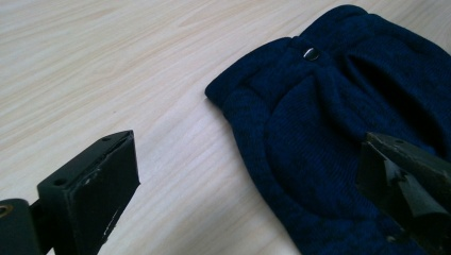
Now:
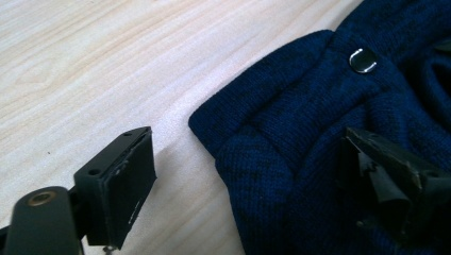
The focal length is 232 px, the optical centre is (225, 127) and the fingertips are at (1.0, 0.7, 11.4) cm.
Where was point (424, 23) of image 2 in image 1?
[347, 31]
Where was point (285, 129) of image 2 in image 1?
[263, 84]
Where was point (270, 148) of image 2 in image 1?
[255, 94]
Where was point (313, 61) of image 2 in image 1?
[279, 52]
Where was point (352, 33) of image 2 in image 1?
[303, 38]
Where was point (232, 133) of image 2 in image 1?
[232, 89]
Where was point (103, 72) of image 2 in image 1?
[148, 67]
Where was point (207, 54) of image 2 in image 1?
[214, 57]
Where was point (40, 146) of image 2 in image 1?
[109, 108]
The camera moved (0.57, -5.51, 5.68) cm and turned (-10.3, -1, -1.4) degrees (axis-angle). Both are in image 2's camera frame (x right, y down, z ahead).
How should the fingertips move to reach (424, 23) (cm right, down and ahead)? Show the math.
Match in image 1: (347, 31)
Lens distortion: small
Without the rotation = (347, 31) rotated by (10.3, 1, 1.4) degrees = (368, -20)
Shift in x = 368 - 424 = -56 px
Pixels from centre = 368 - 225 = 143 px
Depth = (focal length * move right - pixels from centre * move ahead) / shift = (232 * 0.57 - 143 * 5.68) / (-56) = (132.24 - 812.24) / (-56) = -680 / (-56) = 12.1 cm
Right of the camera = (x - centre x) * depth / focal length = (424 - 225) * 12.1 / 232 = 10.4 cm
Down from the camera = (y - centre y) * depth / focal length = (23 - 127) * 12.1 / 232 = -5.4 cm
Offset = (right, down, depth) - fingertips = (10.4, -5.4, 12.1) - (1.0, 0.7, 11.4) = (9.4, -6.1, 0.7) cm
Is that point where the fingertips would close? no
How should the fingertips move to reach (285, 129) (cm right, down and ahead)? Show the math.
Match in image 1: (263, 84)
Lens distortion: small
Without the rotation = (263, 84) rotated by (10.3, 1, 1.4) degrees = (271, 40)
Shift in y = 40 - 129 = -89 px
Pixels from centre = 40 - 127 = -87 px
Depth = (focal length * move down - pixels from centre * move ahead) / shift = (232 * (-5.51) - (-87) * 5.68) / (-89) = (-1278.32 - (-494.16)) / (-89) = -784.16 / (-89) = 8.8 cm
Right of the camera = (x - centre x) * depth / focal length = (285 - 225) * 8.8 / 232 = 2.3 cm
Down from the camera = (y - centre y) * depth / focal length = (129 - 127) * 8.8 / 232 = 0.1 cm
Offset = (right, down, depth) - fingertips = (2.3, 0.1, 8.8) - (1.0, 0.7, 11.4) = (1.3, -0.6, -2.6) cm
Is that point where the fingertips would close? maybe
